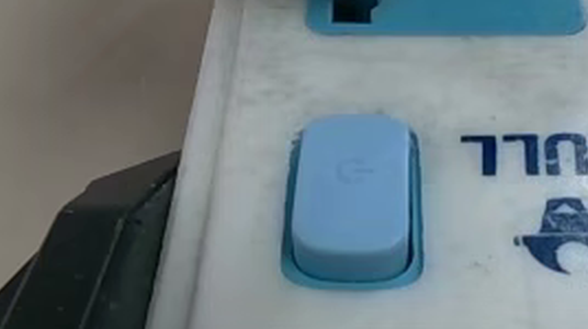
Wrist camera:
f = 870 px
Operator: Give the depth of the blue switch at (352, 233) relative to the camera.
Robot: About 3.1 in
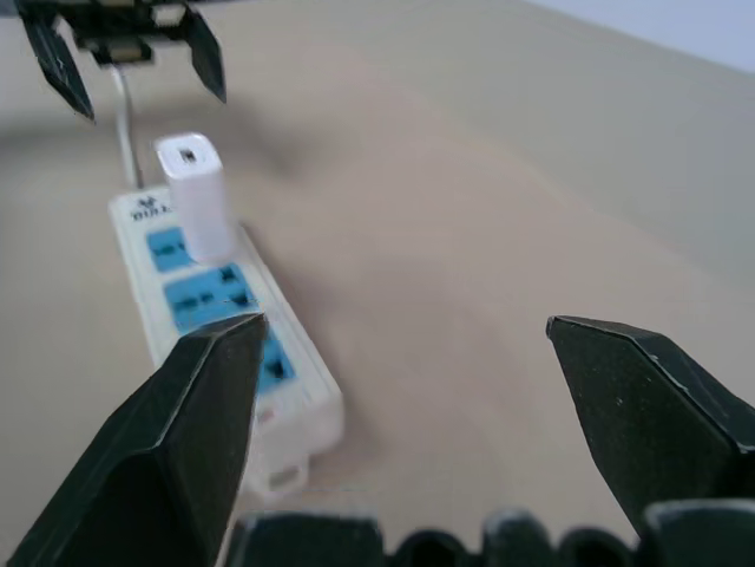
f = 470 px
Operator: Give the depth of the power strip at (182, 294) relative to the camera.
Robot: About 8.1 in
